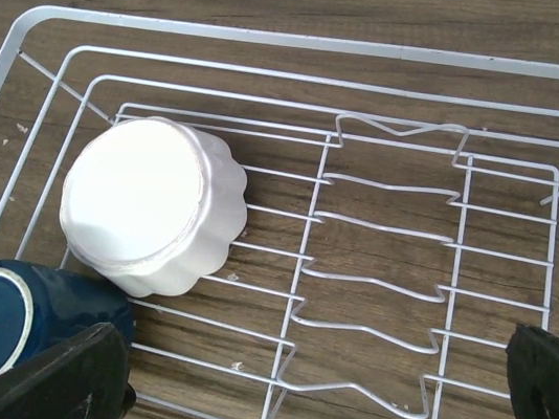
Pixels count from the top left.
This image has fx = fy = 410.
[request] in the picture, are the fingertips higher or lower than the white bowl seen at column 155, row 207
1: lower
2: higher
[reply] 1
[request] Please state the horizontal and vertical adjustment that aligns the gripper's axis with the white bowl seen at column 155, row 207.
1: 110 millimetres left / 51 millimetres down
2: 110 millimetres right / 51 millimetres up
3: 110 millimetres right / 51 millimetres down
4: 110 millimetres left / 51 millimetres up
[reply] 1
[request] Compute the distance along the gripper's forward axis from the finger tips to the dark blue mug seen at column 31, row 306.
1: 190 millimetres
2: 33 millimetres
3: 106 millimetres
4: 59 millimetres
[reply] 3
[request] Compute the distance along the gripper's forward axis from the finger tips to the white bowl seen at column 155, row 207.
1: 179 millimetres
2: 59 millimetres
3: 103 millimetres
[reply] 1
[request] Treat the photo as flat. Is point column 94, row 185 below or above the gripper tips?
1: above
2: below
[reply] 1
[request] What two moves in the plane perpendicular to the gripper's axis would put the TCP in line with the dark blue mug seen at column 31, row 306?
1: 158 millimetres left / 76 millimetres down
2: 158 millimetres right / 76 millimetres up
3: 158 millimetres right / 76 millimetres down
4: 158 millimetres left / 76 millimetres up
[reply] 1
